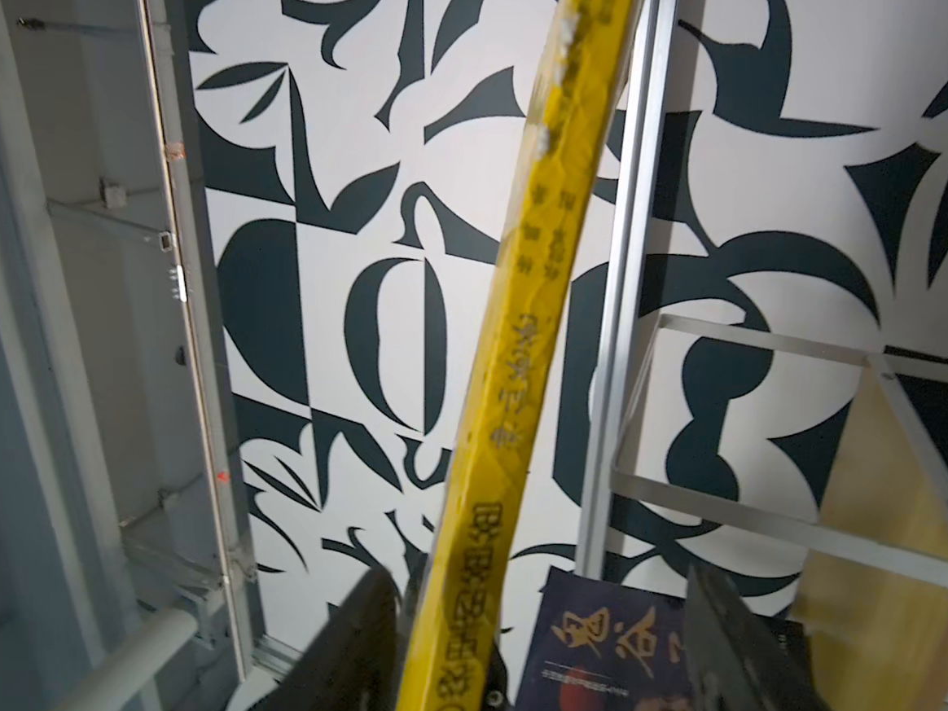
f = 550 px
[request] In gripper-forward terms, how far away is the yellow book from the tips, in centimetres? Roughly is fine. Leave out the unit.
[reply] 3
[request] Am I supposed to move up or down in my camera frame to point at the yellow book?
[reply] up
